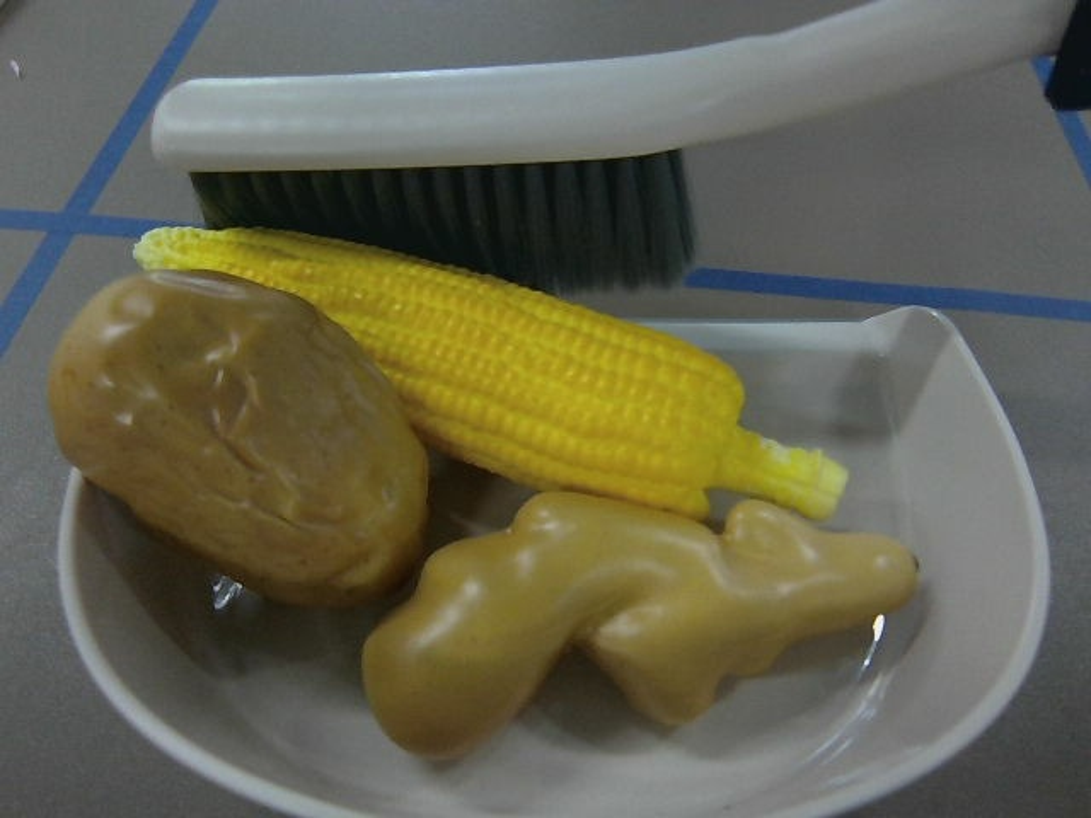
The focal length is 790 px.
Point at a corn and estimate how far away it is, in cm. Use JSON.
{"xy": [551, 392], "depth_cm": 18.7}
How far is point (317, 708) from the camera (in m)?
0.193
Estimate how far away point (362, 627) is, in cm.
20.3
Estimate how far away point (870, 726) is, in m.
0.189
